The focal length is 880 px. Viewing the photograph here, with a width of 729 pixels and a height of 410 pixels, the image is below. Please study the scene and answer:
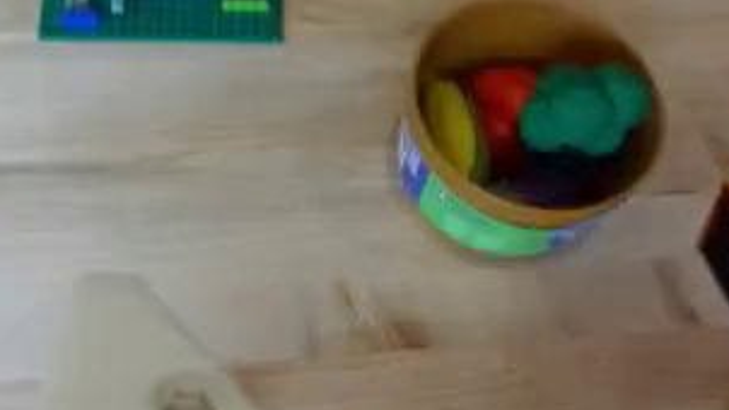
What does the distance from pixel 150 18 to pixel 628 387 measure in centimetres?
39.9

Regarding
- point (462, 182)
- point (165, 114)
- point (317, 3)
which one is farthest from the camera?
point (317, 3)

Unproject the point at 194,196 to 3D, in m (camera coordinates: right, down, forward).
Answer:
(-0.109, -0.005, 0.557)

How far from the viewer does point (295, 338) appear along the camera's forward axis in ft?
1.696

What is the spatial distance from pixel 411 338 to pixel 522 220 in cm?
10.9

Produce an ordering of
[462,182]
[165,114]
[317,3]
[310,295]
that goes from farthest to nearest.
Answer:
[317,3] > [165,114] > [310,295] > [462,182]

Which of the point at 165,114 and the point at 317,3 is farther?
the point at 317,3

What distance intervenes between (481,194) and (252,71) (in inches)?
8.75

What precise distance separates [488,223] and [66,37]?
32.7 centimetres

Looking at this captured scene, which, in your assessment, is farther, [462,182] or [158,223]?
[158,223]

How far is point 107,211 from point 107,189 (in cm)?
1.6

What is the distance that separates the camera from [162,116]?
1.915 feet

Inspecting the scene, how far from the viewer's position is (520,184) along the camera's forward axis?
0.511 m

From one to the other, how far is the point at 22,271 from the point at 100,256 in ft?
0.152

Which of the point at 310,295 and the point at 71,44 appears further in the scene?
the point at 71,44

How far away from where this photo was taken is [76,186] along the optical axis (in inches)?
21.66

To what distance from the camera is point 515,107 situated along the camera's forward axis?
21.16 inches

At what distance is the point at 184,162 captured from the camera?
568 millimetres

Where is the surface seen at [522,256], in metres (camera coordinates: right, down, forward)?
(0.099, 0.033, 0.562)

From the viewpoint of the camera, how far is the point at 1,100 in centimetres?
57.5

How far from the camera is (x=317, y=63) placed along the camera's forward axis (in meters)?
0.619

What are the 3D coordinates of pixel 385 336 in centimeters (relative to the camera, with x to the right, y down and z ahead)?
(1.2, 7.8, 52.5)

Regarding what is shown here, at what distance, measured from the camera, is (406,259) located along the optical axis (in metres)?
0.551
